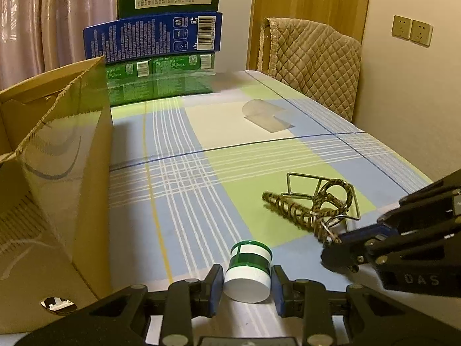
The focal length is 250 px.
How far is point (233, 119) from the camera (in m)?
0.403
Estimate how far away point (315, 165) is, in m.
0.311
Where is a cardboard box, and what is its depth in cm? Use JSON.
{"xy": [133, 38], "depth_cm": 35.6}
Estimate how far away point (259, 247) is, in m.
0.155
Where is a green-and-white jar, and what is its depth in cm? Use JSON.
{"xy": [247, 278], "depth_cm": 13.5}
